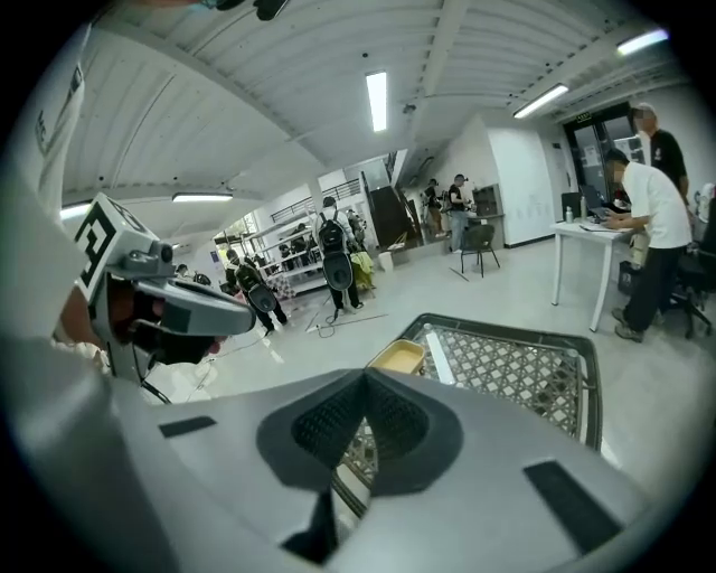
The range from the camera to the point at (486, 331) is 0.5 m.
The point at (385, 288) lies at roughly 2.9 m from the camera.
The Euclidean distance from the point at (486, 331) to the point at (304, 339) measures 2.1 m.
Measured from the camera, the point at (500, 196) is 2.5 m away.
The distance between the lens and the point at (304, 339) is 2.1 m.
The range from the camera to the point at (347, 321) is 2.2 m.
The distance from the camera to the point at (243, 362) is 2.0 m.
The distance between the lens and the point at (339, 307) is 2.4 m.
